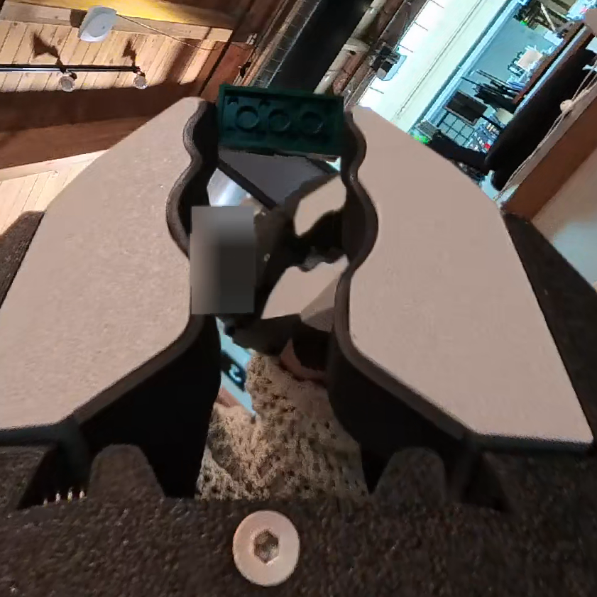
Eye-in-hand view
(1) In this photo, does point x=267, y=441 lie less than 20 centimetres from the point the shot was taken from? Yes or no?
Solution: No
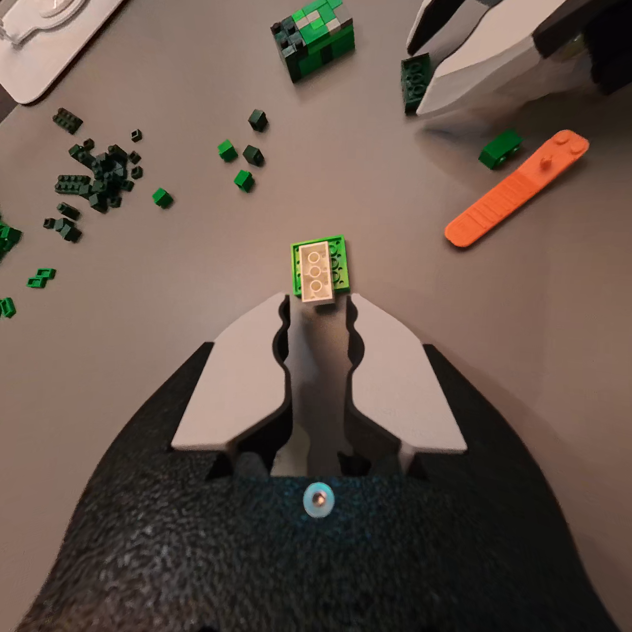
(2) In this photo, does point x=272, y=86 lie less than 40 centimetres from the point the shot was taken from? Yes or no?
Solution: Yes
